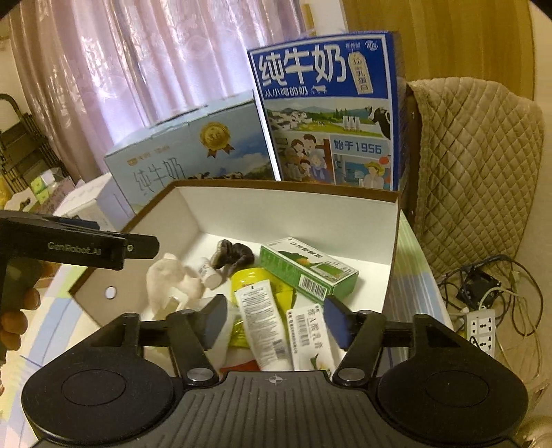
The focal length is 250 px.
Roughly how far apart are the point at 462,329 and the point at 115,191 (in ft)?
2.764

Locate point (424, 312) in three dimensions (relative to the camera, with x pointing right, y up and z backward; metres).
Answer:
(0.174, -0.085, -0.257)

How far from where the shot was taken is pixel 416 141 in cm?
39.1

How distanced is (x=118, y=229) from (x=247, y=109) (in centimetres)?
36.2

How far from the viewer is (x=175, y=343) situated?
0.072m

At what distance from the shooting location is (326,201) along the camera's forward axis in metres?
0.290

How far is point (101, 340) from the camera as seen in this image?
0.066 metres

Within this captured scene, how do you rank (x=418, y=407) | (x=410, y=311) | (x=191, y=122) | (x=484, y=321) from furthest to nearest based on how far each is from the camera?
(x=484, y=321)
(x=191, y=122)
(x=410, y=311)
(x=418, y=407)

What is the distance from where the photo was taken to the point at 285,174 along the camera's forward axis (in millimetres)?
469

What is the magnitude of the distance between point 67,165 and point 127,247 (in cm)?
190.0

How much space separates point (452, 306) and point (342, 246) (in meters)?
0.463

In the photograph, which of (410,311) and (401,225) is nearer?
(410,311)

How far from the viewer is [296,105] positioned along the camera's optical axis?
0.355 metres

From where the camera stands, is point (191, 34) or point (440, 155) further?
point (191, 34)

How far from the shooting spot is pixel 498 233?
493 mm

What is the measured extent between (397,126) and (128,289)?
0.442 m

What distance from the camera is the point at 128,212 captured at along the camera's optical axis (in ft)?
1.728

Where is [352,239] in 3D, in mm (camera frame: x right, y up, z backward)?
(96, -1, -313)

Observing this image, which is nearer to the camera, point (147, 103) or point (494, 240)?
point (494, 240)

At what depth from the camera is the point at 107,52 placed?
2.905 ft

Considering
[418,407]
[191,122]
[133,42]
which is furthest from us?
[133,42]

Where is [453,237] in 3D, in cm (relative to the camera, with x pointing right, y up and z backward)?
(42.2, 0.2, -51.0)

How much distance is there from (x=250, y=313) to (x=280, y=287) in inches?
2.19
